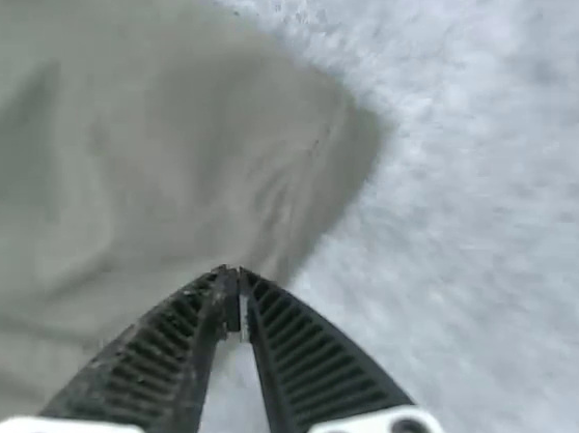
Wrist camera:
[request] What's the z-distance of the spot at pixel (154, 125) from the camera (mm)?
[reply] 161
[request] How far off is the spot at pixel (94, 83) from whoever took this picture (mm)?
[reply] 153
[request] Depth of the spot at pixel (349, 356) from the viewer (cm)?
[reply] 9.6
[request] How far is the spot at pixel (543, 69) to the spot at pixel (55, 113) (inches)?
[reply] 6.6
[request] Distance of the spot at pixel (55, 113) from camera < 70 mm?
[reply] no
